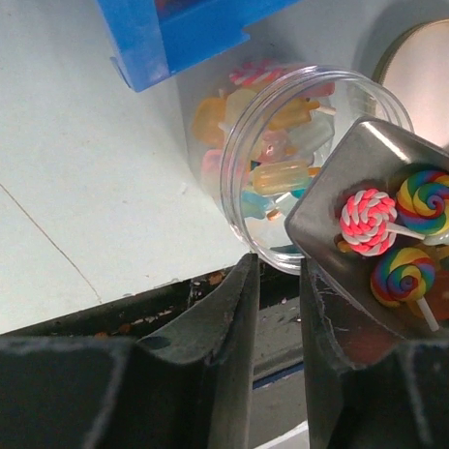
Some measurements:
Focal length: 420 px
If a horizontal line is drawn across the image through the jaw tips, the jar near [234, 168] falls above it.
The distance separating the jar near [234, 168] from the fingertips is 4 cm.
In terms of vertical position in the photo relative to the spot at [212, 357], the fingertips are further up.
